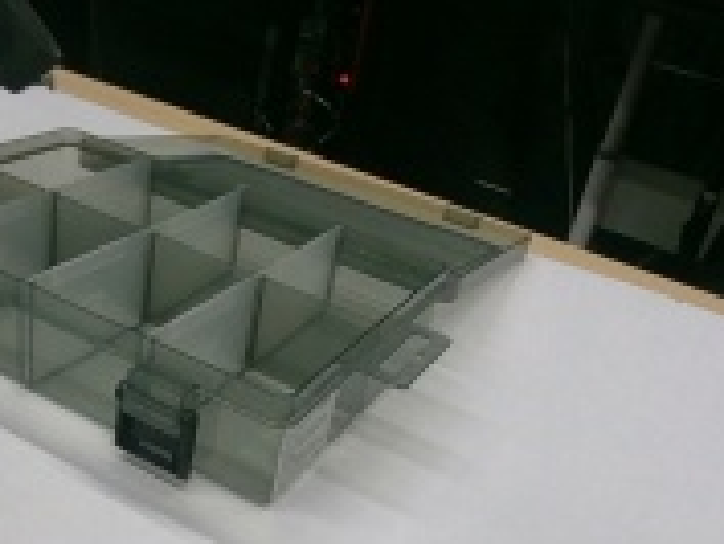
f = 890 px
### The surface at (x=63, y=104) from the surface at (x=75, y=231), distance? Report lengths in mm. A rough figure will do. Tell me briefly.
The distance is about 309 millimeters.

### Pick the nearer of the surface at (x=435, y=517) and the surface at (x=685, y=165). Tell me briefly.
The surface at (x=435, y=517) is closer to the camera.

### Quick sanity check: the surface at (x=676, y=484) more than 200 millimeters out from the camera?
yes

